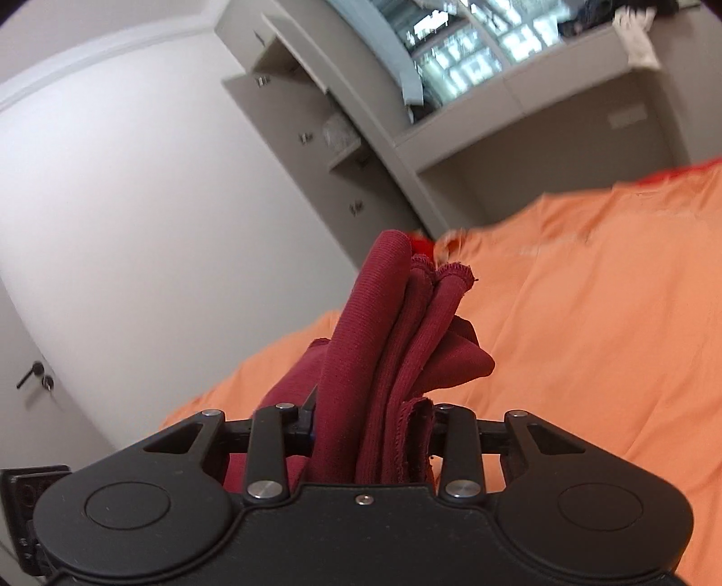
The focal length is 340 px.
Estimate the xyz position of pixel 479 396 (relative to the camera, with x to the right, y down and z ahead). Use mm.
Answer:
(142, 106, 403)

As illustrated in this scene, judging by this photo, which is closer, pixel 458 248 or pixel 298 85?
pixel 458 248

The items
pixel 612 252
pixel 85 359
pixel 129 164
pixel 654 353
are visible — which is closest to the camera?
pixel 654 353

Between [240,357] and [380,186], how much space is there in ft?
4.923

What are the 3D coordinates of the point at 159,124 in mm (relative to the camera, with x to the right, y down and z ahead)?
(-1107, -1006, 1349)

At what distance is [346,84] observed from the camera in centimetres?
149.3

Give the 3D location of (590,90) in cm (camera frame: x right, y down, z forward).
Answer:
(120.1, -118.9, 121.4)

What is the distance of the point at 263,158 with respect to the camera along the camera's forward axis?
5.730 ft

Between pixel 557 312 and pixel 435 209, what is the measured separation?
1.454 meters

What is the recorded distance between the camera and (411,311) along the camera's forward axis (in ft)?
0.318

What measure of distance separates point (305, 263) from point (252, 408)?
1.264 m

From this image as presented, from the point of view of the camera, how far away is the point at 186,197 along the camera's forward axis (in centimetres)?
144.5

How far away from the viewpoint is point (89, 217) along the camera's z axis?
3.628 feet

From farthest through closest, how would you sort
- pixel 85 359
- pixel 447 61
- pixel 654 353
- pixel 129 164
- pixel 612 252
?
1. pixel 447 61
2. pixel 129 164
3. pixel 85 359
4. pixel 612 252
5. pixel 654 353

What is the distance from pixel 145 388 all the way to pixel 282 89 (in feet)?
6.504

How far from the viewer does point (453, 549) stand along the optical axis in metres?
0.042

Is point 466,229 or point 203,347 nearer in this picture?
point 203,347

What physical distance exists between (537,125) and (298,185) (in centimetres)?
144.6

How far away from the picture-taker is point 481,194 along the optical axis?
203.0cm

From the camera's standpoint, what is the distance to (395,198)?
234.4cm

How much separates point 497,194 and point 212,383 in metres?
1.968

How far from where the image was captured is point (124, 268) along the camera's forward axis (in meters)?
1.213

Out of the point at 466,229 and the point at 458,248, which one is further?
the point at 466,229
